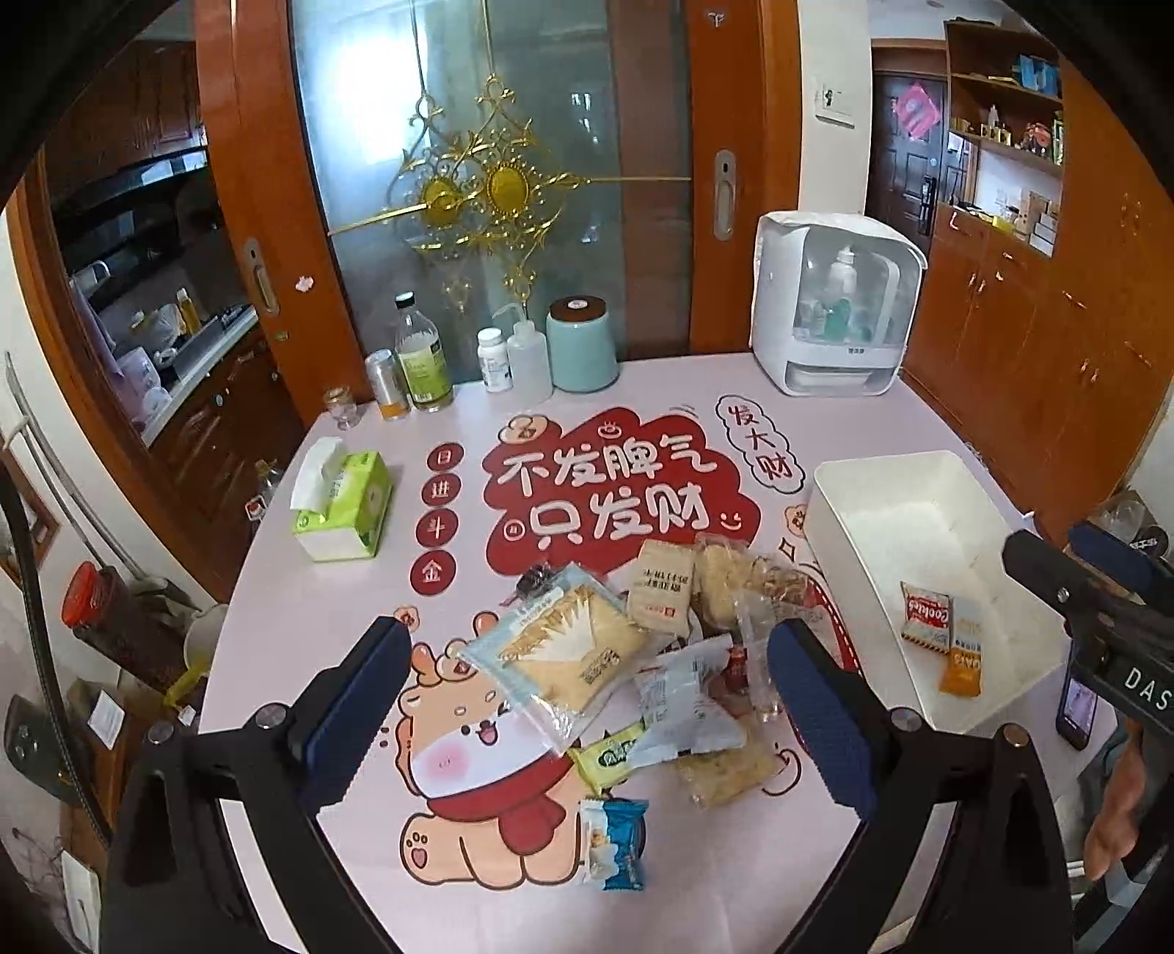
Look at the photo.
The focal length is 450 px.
Suppose a leash fixed at the camera lets a toy go as far as the large flat cracker packet located at 560,657 at most. Could the toy get to the pale blue canister?
Answer:
no
Suppose someone insists the small blue packet located at 614,843 is not closer to the camera than the pale blue canister. Are they wrong or right?
Answer:
wrong
Were the two exactly the same model, which would appear bigger in this gripper's view, the green-labelled bottle located at 422,358 or the tan packet located at 662,587?
Answer:
the tan packet
If arms enter from the left and right edges of the photo and the nearer arm always does the grasp, should the right arm take the white dish cabinet located at 837,301?
Answer:
yes
